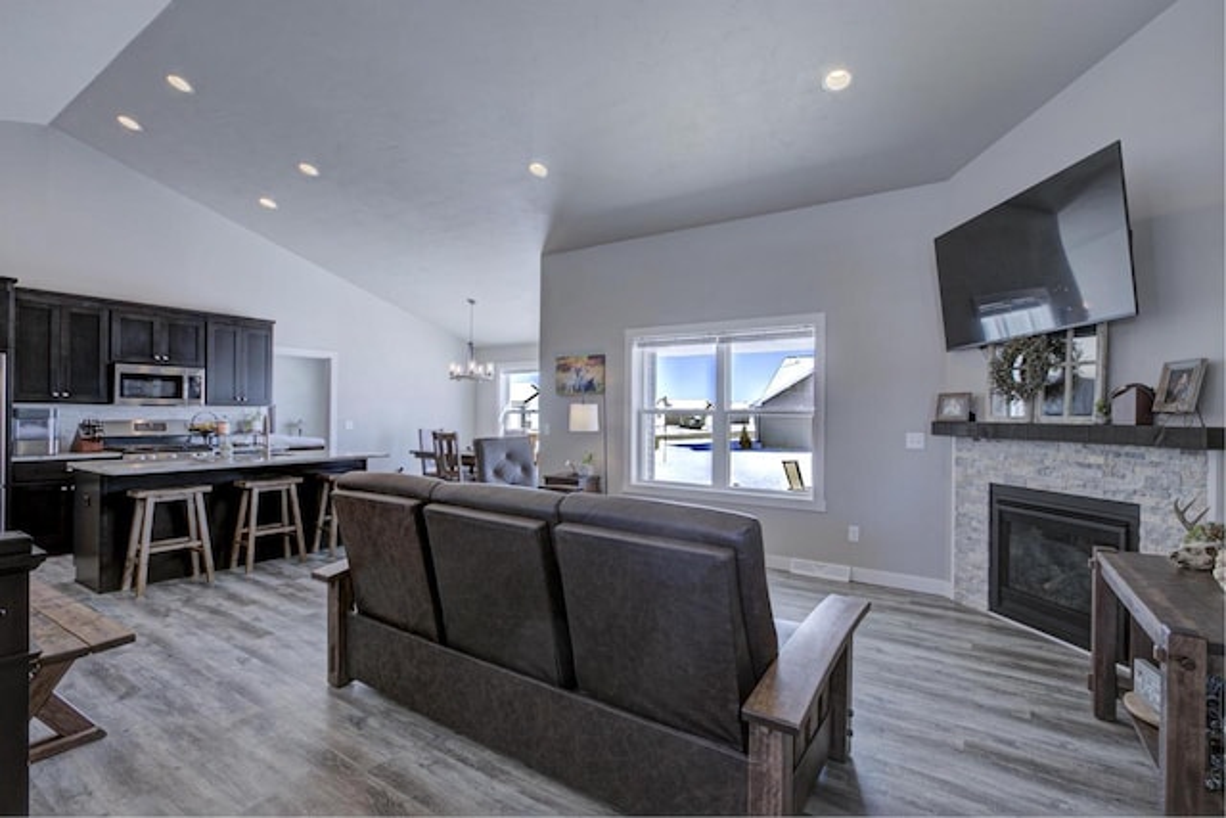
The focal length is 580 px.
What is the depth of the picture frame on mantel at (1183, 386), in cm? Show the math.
Edges: (1181, 359), (1181, 414)
True size: about 24.9 cm
Size in pixels = 414 - 359 = 55 px
Depth = focal length * true size / size in pixels = 580 * 24.9 / 55 = 262.6 cm
